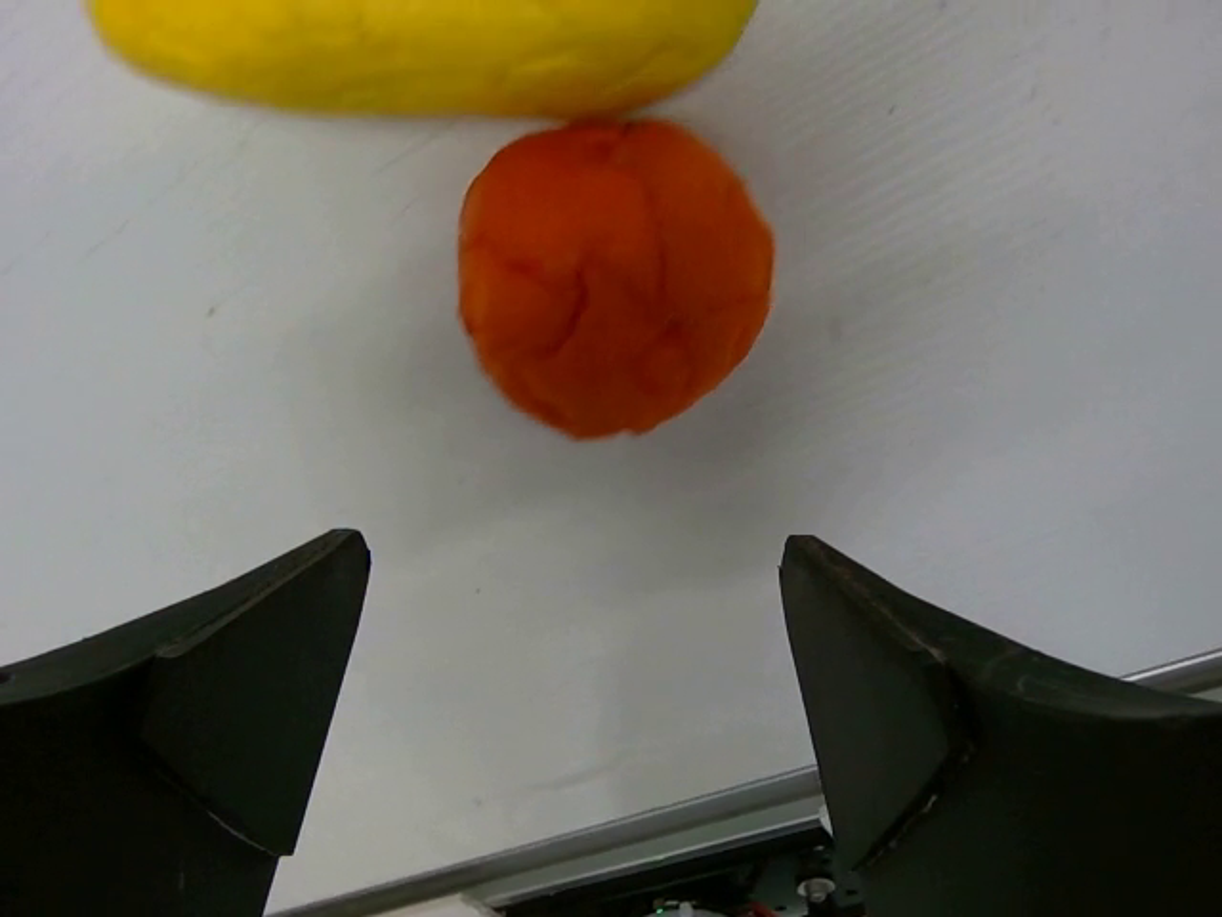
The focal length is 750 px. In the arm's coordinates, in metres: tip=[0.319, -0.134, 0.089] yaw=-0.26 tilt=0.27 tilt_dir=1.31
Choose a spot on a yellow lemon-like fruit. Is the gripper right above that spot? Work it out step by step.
Yellow lemon-like fruit: at (421, 48)
Going straight down, the gripper lands at: (579, 369)
Error right in the picture ≈ -0.023 m
Error up in the picture ≈ 0.086 m
Picture right, in the arm's axes = (cos(yaw), sin(yaw)) = (cos(-0.26), sin(-0.26)) = (0.966, -0.257)
Picture up, in the arm's axes = (-sin(yaw), cos(yaw)) = (0.257, 0.966)
Move = error right × picture right + error up × picture up = -0.023 × (0.966, -0.257) + 0.086 × (0.257, 0.966) = (0.000, 0.089) m
New position = tip + move = (0.319, -0.134) + (0.000, 0.089) = (0.319, -0.045) m
Length of the move = √(0.000² + 0.089²) = 0.089 m
Lined up (within 0.02 m)? 0.089 ≥ 0.02, so no
